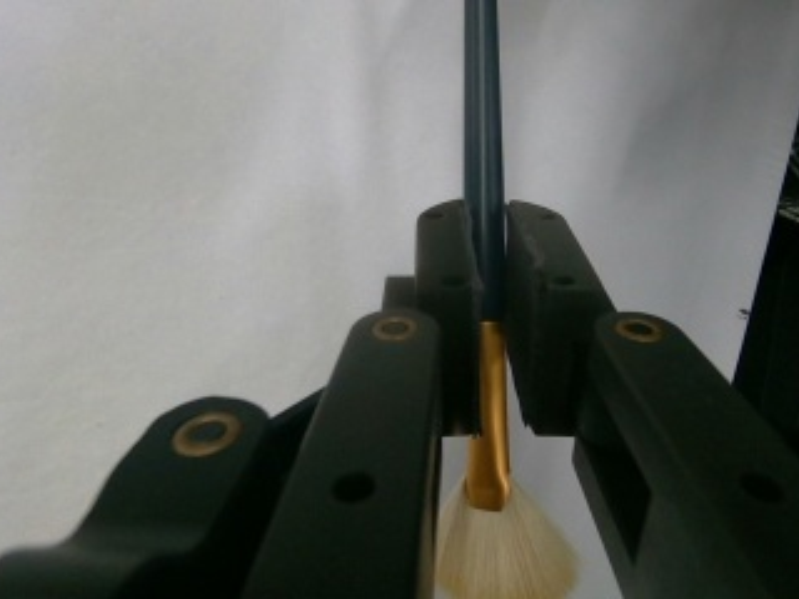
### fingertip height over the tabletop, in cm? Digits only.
4.3

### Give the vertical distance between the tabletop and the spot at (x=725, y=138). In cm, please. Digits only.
0.0

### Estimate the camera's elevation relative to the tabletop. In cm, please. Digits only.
14.6

